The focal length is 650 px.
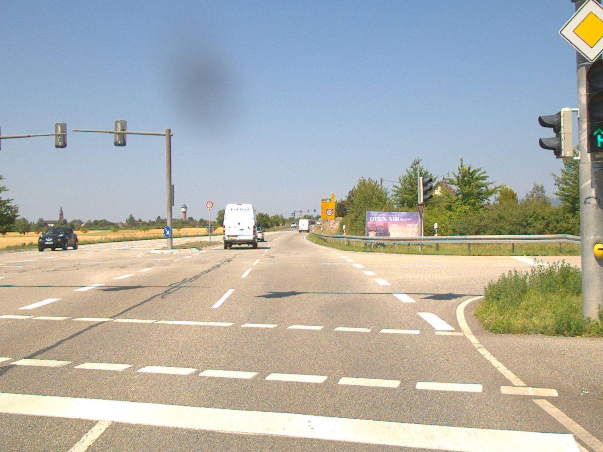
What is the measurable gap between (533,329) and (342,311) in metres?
3.36

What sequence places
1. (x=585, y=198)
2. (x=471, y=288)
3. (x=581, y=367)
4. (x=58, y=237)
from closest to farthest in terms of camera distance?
1. (x=581, y=367)
2. (x=471, y=288)
3. (x=585, y=198)
4. (x=58, y=237)

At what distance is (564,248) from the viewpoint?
29319mm

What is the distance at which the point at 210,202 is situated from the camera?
5485 centimetres

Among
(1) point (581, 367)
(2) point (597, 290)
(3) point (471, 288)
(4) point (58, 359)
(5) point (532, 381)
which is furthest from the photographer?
(3) point (471, 288)

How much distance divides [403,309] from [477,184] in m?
38.1

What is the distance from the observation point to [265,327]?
9.17m

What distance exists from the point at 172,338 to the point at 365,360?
2748mm

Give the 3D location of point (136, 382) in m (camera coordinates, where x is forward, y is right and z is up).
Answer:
(6.15, -1.55, -1.40)

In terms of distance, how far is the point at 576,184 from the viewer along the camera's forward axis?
39.9 meters

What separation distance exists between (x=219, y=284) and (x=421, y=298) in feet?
17.1

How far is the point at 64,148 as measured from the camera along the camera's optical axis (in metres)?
37.6

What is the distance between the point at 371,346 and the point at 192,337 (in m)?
2.34

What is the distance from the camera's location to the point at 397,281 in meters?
15.5

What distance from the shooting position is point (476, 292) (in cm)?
1325

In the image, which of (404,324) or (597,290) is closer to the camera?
(404,324)

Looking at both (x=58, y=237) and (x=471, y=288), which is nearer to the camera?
(x=471, y=288)

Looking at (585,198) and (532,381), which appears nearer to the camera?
(532,381)

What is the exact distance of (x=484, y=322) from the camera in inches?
359

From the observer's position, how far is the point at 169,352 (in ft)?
24.6

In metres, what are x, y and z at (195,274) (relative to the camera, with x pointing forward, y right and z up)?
(18.91, -3.07, -1.33)

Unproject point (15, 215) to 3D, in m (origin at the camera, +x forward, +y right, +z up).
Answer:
(65.90, -28.67, 1.02)

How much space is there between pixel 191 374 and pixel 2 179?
66.2m
